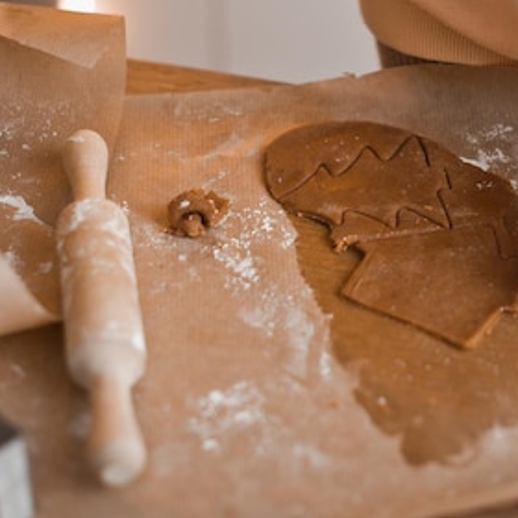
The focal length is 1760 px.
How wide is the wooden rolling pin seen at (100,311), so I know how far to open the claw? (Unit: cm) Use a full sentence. A gripper closing on the wooden rolling pin seen at (100,311) needs an opening of about 3.9 centimetres.
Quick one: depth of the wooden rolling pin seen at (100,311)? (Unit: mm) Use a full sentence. Looking through the camera, the wooden rolling pin seen at (100,311) is about 912 millimetres away.
